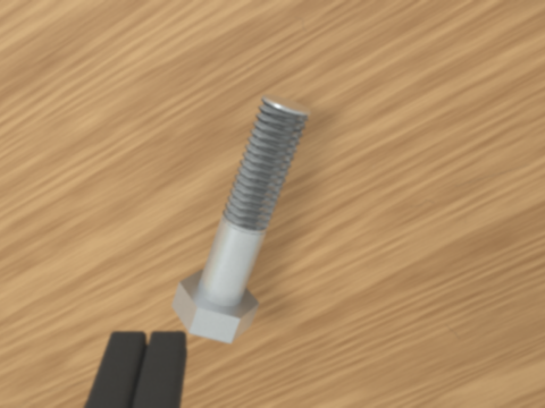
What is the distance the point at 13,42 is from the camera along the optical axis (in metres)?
0.198

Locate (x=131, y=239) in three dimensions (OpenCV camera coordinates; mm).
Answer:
(-63, 16, 232)

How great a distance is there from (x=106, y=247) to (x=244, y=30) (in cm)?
11.1

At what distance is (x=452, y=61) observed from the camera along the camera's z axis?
0.701 ft

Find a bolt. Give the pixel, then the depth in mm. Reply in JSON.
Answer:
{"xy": [243, 227], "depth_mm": 207}

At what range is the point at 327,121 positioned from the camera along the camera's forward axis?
219 millimetres

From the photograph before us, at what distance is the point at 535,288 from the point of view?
25.7cm

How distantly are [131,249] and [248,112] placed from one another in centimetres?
8.1

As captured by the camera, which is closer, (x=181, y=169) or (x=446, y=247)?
(x=181, y=169)

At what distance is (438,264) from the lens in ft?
0.815

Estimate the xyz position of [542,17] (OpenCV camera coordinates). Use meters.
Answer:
(0.103, -0.071, 0.210)

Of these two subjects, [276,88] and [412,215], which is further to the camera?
[412,215]

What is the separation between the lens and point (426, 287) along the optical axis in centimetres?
25.3

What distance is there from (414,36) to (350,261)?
0.099 meters

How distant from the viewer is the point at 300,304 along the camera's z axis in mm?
251

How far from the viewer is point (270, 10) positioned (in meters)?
0.201

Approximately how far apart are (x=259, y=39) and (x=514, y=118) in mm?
110
